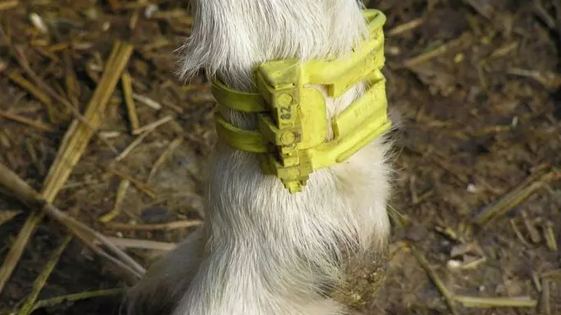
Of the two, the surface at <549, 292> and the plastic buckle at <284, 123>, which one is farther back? surface at <549, 292>
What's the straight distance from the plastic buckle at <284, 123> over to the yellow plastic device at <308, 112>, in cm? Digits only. 1.0
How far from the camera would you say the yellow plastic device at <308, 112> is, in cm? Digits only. 36.6
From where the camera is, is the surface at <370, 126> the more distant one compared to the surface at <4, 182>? no
